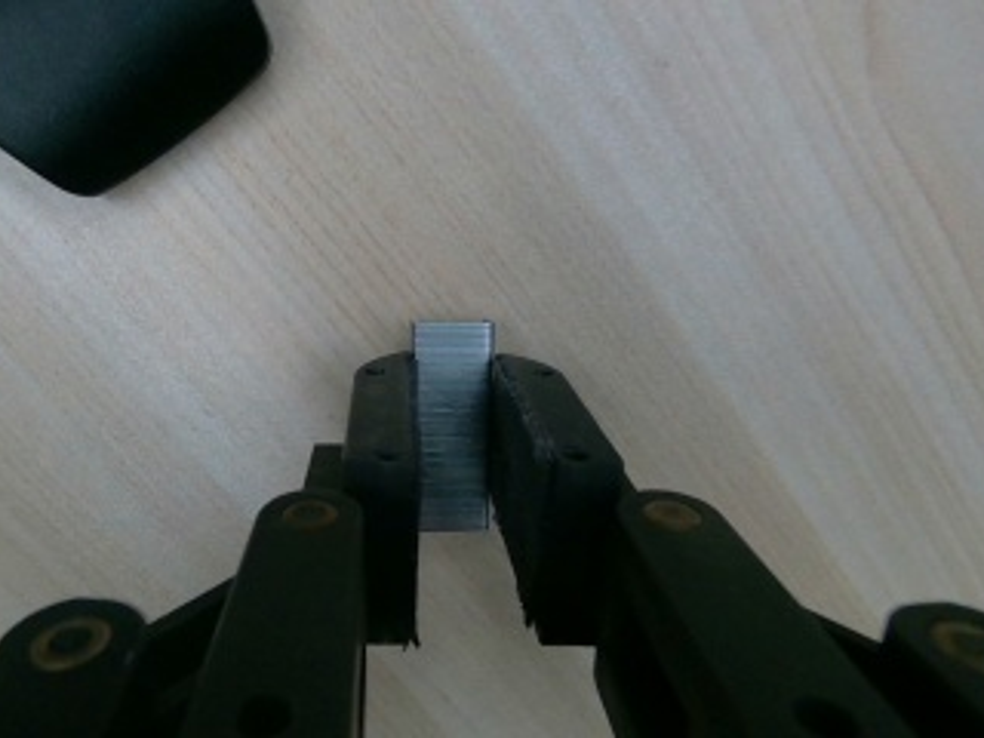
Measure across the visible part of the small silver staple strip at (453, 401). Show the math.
Actual span ~ 3.2 cm
Endpoints: (453, 324), (453, 530)
Apparent span = 530 - 324 = 206 px
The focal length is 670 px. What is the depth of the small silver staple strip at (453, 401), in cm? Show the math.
Distance from the camera = focal length * actual span / apparent span = 670 * 3.2 / 206 = 10.4 cm
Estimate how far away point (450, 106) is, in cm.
11.0
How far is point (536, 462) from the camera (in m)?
0.07
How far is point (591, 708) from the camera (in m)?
0.13
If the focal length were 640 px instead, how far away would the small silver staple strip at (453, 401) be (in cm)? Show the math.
Distance from the camera = focal length * actual span / apparent span = 640 * 3.2 / 206 = 9.9 cm
